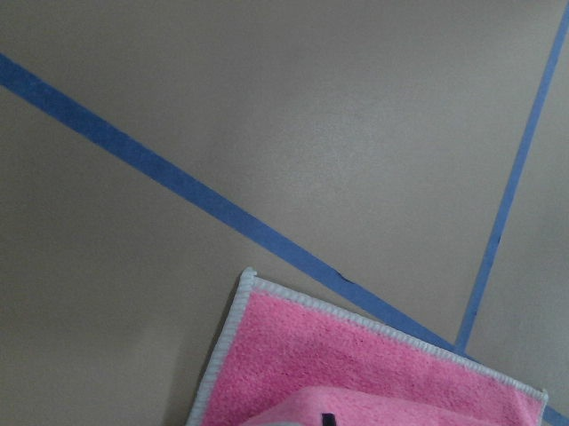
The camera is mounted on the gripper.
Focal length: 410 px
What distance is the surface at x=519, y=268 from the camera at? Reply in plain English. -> Seen from the camera, the surface at x=519, y=268 lies at a depth of 28.5cm.
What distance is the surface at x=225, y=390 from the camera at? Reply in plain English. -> Seen from the camera, the surface at x=225, y=390 lies at a depth of 18.3cm.
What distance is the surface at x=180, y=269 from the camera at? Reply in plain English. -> Seen from the camera, the surface at x=180, y=269 lies at a depth of 18.0cm.
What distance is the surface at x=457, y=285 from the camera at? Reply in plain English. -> Seen from the camera, the surface at x=457, y=285 lies at a depth of 25.7cm.
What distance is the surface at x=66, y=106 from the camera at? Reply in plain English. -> Seen from the camera, the surface at x=66, y=106 lies at a depth of 16.3cm.
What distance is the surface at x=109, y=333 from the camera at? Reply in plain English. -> Seen from the camera, the surface at x=109, y=333 lies at a depth of 16.6cm.
